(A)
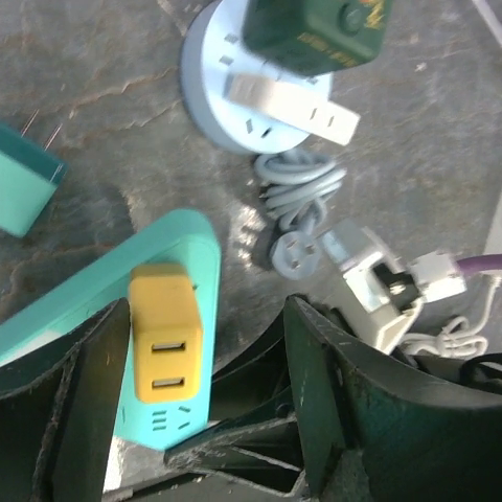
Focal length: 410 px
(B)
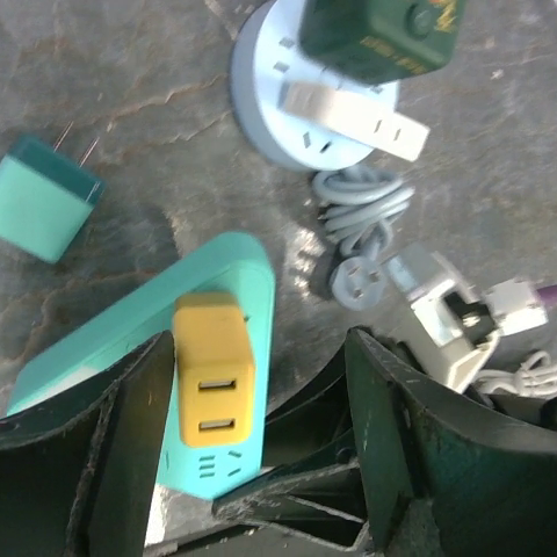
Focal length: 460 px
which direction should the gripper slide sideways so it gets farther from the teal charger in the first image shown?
Right
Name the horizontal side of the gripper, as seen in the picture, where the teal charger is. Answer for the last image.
Left
